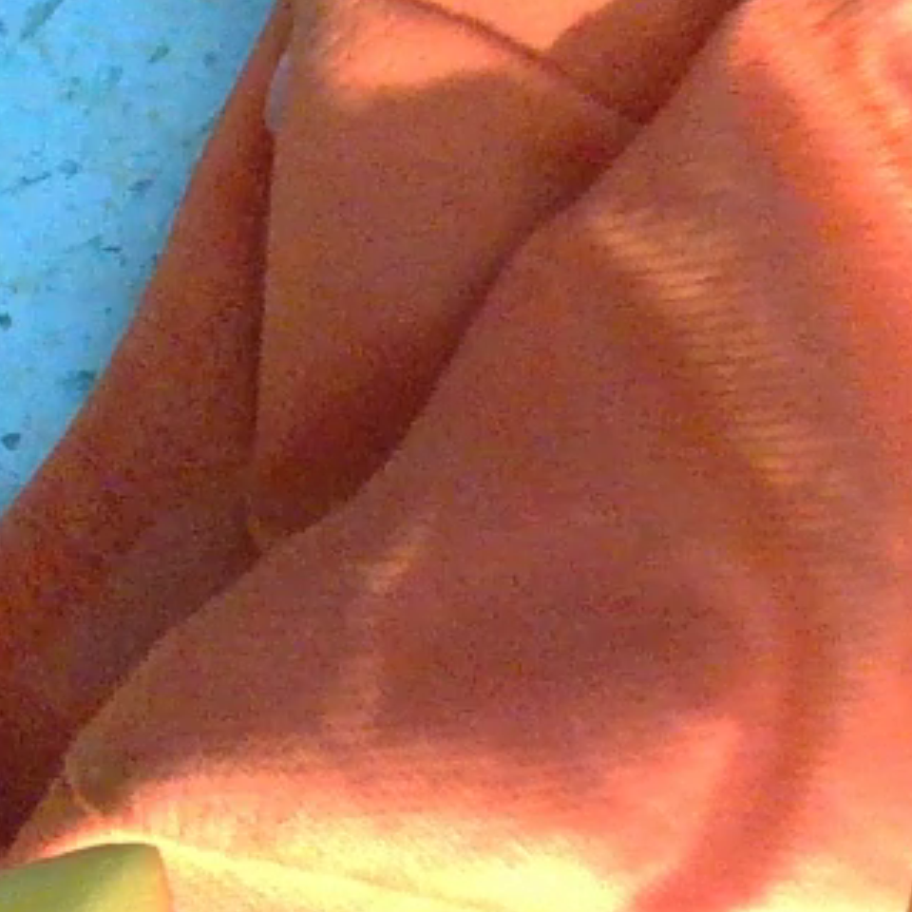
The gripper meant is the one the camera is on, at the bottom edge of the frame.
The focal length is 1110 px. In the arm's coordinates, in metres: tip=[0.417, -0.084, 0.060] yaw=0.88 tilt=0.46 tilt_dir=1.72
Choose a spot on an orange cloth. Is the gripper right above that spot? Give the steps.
Orange cloth: at (665, 474)
Where the gripper would land: (486, 832)
Error right in the picture ≈ 0.022 m
Error up in the picture ≈ 0.033 m
Picture right, in the arm's axes = (cos(yaw), sin(yaw)) = (cos(0.88), sin(0.88)) = (0.637, 0.771)
Picture up, in the arm's axes = (-sin(yaw), cos(yaw)) = (-0.771, 0.637)
Move = error right × picture right + error up × picture up = 0.022 × (0.637, 0.771) + 0.033 × (-0.771, 0.637) = (-0.011, 0.038) m
Target = tip + move = (0.417, -0.084) + (-0.011, 0.038) = (0.406, -0.046) m
Distance to move = √((-0.011)² + 0.038²) = 0.040 m
Lined up (within 0.02 m)? 0.040 ≥ 0.02, so no
